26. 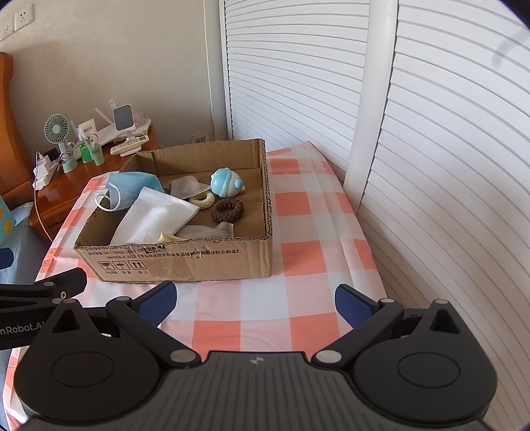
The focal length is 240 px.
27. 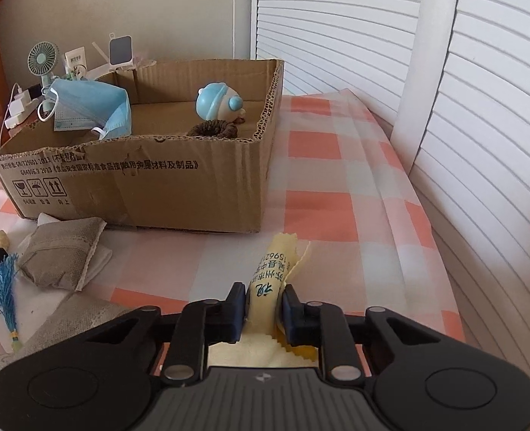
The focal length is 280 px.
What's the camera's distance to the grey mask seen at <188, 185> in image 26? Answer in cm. 38.8 centimetres
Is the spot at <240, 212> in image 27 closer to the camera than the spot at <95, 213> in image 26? yes
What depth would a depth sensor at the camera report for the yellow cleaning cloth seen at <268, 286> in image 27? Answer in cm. 13.1 centimetres
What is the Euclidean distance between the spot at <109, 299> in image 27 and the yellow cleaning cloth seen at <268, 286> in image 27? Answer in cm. 11.6 centimetres
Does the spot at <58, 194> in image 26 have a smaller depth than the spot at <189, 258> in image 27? no
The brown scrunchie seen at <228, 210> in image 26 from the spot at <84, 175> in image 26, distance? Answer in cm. 59.4 centimetres
